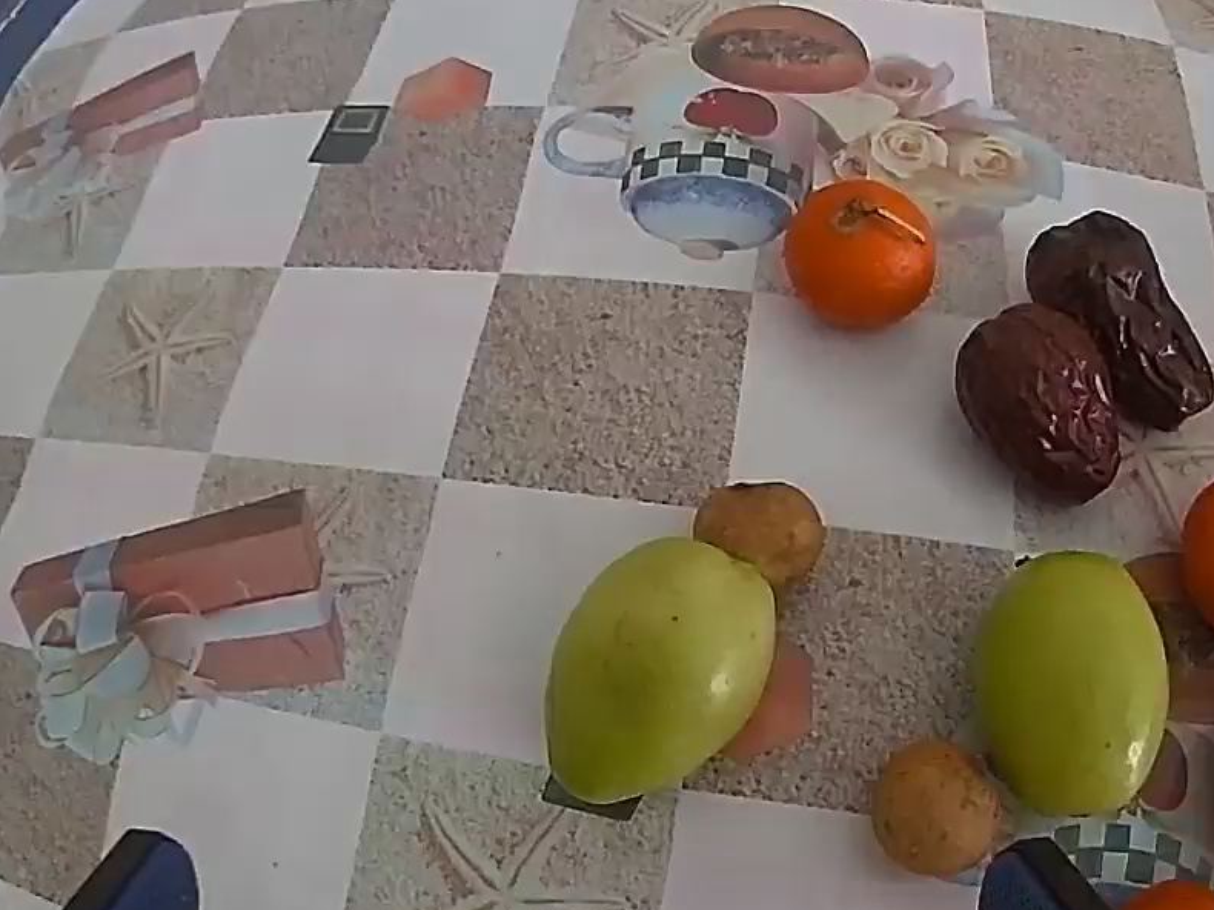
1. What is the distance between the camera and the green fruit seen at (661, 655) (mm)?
163 mm.
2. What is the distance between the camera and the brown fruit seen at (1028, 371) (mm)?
181 mm.
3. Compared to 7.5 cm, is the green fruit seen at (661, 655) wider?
No.
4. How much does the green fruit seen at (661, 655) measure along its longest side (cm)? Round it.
5 cm.
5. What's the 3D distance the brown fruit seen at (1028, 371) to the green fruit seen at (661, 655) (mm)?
100 mm.
